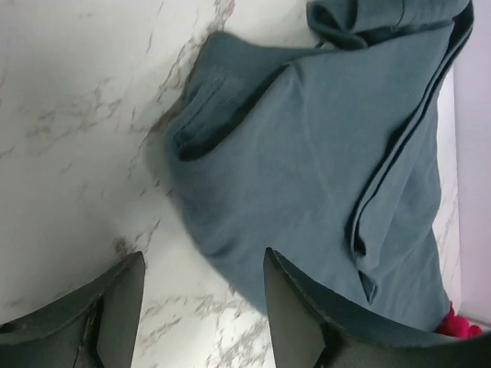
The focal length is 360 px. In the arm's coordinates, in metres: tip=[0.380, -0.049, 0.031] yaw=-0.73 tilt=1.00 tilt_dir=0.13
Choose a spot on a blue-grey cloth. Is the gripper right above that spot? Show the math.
Blue-grey cloth: at (302, 153)
Going straight down, the gripper lands at: (169, 251)
Offset right in the picture ≈ 0.076 m
Offset up in the picture ≈ 0.044 m
Picture right, in the arm's axes = (cos(yaw), sin(yaw)) = (cos(-0.73), sin(-0.73)) = (0.745, -0.667)
Picture up, in the arm's axes = (-sin(yaw), cos(yaw)) = (0.667, 0.745)
Move = offset right × picture right + offset up × picture up = 0.076 × (0.745, -0.667) + 0.044 × (0.667, 0.745) = (0.086, -0.018) m
New position = tip + move = (0.380, -0.049) + (0.086, -0.018) = (0.466, -0.067) m
Length of the move = √(0.086² + (-0.018)²) = 0.088 m
Lined up (within 0.02 m)? 0.088 ≥ 0.02, so no
